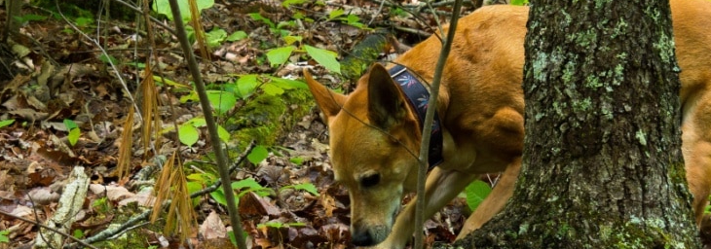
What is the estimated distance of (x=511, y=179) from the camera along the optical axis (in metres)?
3.82

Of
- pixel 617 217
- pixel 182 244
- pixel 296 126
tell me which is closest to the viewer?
pixel 617 217

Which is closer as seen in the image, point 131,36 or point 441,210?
point 441,210

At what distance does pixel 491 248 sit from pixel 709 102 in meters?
2.24

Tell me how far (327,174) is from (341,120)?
47.9 inches

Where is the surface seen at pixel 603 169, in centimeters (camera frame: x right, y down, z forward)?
(80, 15, 242)

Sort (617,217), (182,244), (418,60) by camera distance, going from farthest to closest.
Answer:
(418,60) > (182,244) > (617,217)

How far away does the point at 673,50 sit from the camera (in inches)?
99.4

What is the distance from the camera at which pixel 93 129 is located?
5661mm

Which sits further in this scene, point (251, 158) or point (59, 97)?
point (59, 97)

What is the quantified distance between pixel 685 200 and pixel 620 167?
11.5 inches

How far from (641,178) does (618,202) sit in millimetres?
109

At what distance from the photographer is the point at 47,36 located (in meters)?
7.07

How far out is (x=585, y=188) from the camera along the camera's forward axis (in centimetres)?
243

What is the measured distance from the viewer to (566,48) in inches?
98.7

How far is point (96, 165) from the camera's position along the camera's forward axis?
5022 mm

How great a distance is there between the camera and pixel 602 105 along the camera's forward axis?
7.99ft

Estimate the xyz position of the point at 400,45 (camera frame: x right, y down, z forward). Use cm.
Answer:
(46, -80, 764)

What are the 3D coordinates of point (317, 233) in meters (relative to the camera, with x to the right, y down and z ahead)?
(-0.22, 0.62, 4.32)

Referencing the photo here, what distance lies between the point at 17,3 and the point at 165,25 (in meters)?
5.09

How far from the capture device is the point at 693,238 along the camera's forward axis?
2463mm

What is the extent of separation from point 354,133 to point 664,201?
1892 mm

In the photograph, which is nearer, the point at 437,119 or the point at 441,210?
the point at 437,119
